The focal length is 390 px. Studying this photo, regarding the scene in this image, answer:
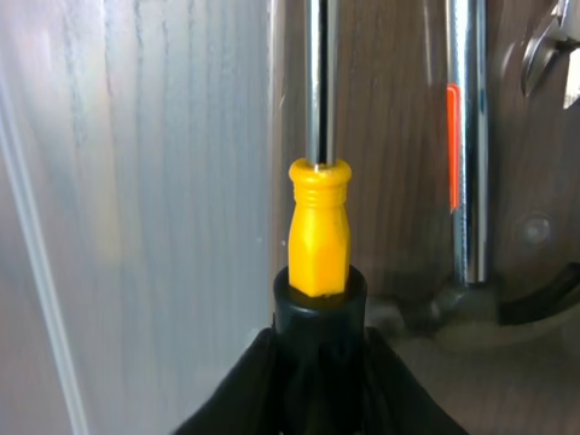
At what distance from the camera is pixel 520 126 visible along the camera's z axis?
4.29 inches

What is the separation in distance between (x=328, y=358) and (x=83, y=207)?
4.20 inches

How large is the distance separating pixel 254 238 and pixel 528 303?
9.6 centimetres

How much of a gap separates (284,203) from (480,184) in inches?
2.38

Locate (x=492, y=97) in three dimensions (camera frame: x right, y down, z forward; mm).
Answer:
(58, -34, 108)

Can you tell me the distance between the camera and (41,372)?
17.3cm

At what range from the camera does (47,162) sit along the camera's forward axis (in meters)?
0.136

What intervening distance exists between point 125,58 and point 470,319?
5.44 inches

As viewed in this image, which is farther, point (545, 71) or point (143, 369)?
point (143, 369)

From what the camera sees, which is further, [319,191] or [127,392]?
[127,392]

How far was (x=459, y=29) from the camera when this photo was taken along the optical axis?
0.326 ft

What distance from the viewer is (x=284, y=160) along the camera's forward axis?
0.123 metres

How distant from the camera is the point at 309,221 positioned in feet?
0.232

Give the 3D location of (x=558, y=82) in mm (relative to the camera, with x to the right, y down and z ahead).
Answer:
(75, -38, 103)

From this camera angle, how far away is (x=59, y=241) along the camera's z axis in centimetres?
14.7

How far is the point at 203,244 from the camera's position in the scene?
139 mm

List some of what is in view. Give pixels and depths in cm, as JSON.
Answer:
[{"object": "yellow-and-black screwdriver", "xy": [320, 242], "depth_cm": 7.1}, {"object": "small hammer", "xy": [464, 181], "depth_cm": 11.2}]

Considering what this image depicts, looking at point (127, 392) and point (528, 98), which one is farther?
point (127, 392)
